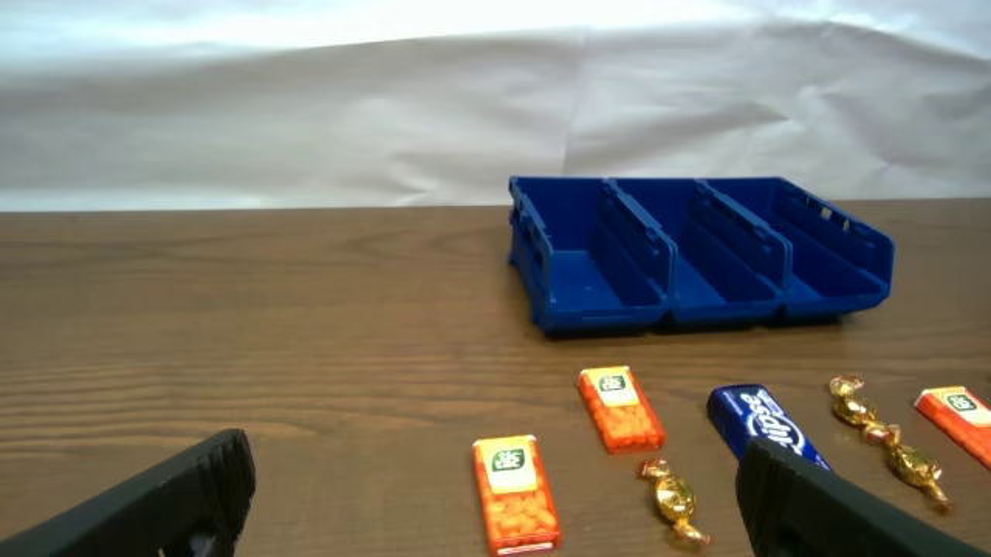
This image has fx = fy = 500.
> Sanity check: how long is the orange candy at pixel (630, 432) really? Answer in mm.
60 millimeters.
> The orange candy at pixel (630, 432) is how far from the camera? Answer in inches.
12.4 inches.
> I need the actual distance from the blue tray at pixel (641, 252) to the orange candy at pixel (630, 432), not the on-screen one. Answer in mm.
164 millimeters.
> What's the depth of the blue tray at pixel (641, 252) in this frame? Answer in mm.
420 millimeters.
